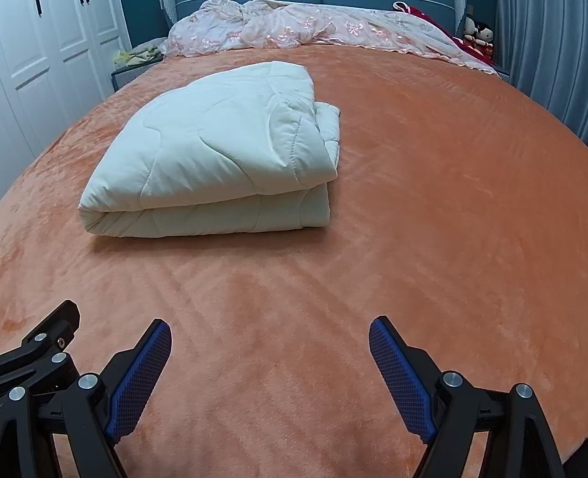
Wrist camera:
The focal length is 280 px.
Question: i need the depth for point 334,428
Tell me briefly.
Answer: I'd say 14.7 centimetres.

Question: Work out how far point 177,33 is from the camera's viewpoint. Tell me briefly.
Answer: The depth is 109.9 centimetres.

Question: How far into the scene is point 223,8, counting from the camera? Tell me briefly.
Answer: That's 104.7 centimetres.

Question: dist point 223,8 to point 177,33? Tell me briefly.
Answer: It comes to 27.2 centimetres.

